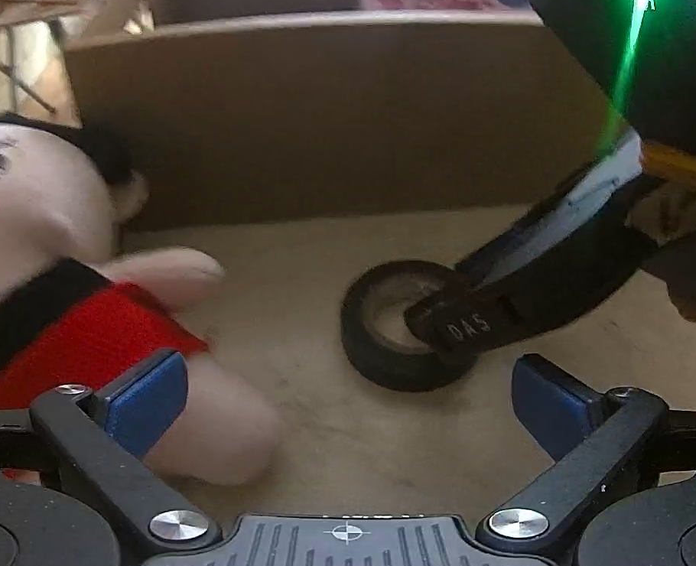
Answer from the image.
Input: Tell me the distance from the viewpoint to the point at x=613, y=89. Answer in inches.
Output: About 4.0 in
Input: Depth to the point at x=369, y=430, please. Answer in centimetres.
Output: About 20.5 cm
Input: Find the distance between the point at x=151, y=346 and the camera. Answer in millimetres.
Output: About 178 mm
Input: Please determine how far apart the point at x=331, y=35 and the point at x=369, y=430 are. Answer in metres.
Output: About 0.153 m
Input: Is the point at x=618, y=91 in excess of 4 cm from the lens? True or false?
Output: True
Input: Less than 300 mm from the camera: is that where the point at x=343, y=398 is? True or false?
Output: True
